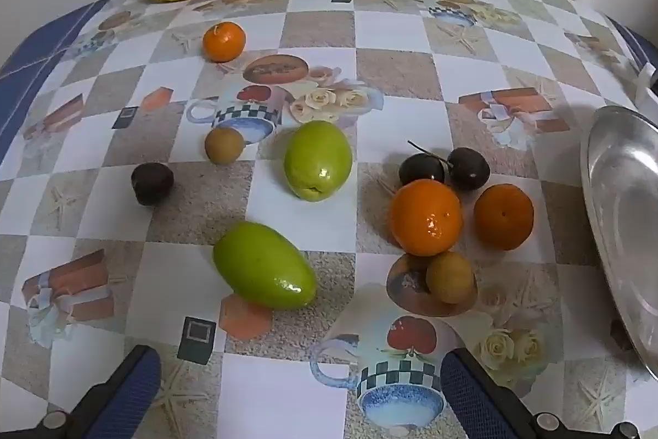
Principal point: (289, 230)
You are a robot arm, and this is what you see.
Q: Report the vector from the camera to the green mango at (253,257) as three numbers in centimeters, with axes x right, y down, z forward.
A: -2.1, 0.4, 15.6
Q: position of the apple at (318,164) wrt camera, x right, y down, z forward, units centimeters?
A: 1.1, -4.5, 17.4
